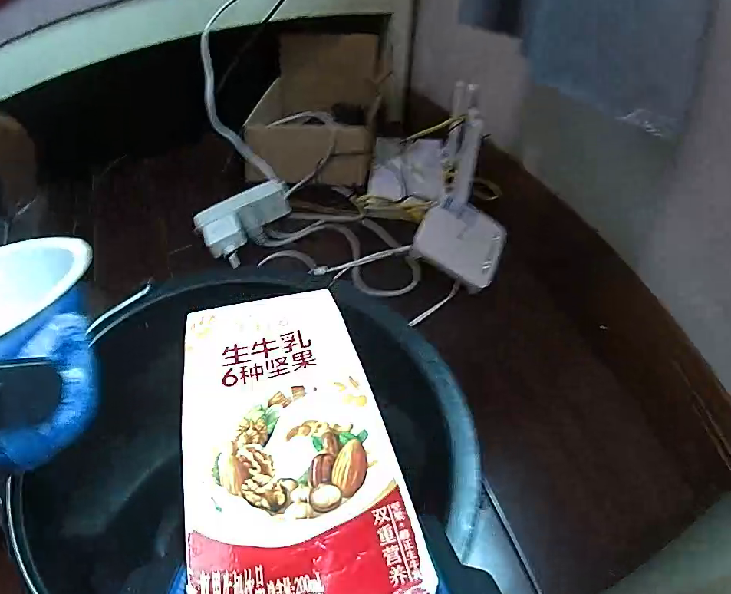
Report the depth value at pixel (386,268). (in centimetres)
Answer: 64 centimetres
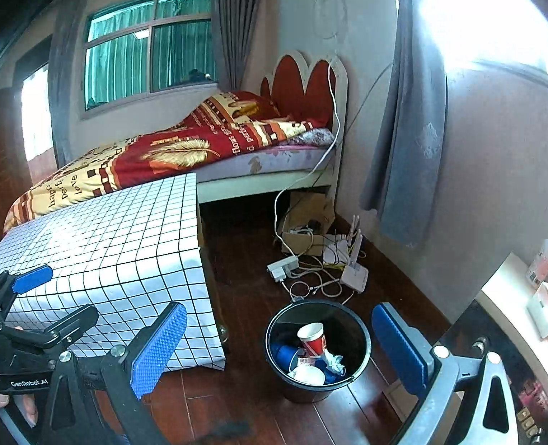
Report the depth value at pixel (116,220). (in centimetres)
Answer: 50 centimetres
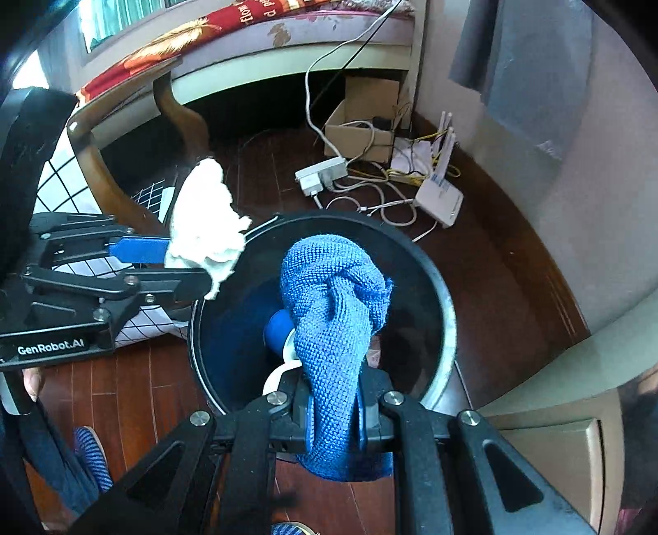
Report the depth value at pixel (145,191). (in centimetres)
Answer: 57 centimetres
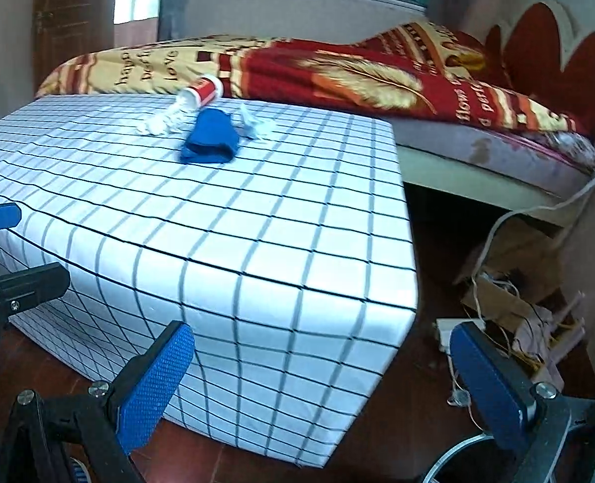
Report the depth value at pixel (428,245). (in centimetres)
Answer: 98 centimetres
